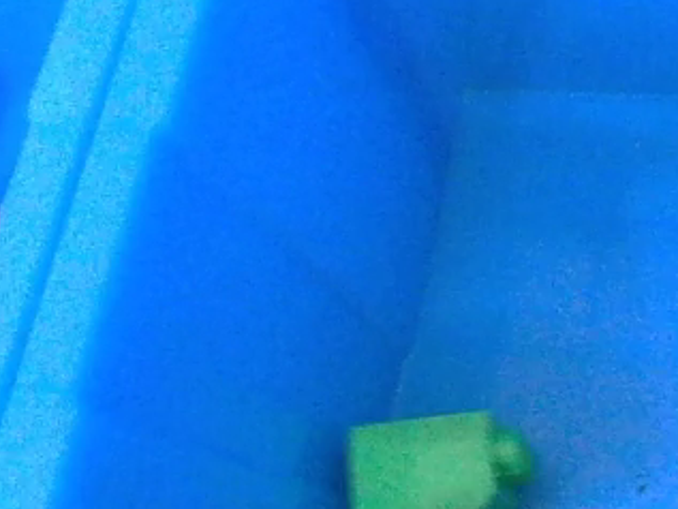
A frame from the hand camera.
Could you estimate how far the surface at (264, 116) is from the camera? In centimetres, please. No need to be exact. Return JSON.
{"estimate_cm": 13}
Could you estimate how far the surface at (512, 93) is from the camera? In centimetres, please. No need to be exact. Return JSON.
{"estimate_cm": 21}
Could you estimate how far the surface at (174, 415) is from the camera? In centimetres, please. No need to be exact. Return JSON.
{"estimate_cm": 12}
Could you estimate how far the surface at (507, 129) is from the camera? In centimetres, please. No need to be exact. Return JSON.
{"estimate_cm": 21}
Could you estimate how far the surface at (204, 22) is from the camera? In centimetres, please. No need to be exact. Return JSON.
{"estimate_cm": 12}
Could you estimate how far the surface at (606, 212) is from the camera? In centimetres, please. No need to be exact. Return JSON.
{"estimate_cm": 20}
